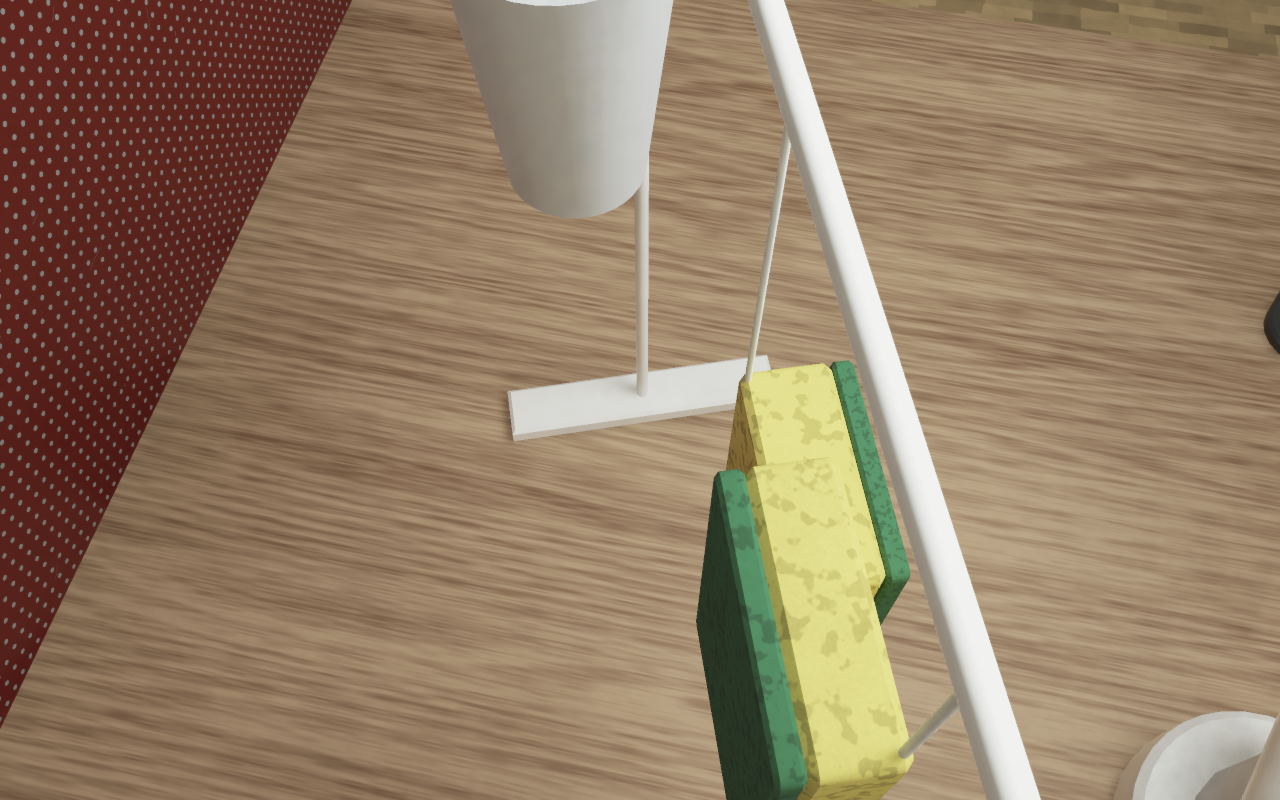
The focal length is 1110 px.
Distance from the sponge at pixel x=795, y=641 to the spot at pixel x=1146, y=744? Looks like 453mm.
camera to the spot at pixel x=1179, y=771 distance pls Roughly 536mm from the viewpoint.
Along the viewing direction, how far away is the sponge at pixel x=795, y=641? 204mm.
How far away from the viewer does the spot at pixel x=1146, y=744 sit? The depth is 570mm.
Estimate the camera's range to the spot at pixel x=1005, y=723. 146mm from the camera.
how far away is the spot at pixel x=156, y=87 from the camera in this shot It's about 616mm away.
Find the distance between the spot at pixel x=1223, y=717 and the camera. Roughly 549mm.
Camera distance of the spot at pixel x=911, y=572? 622mm, roughly.
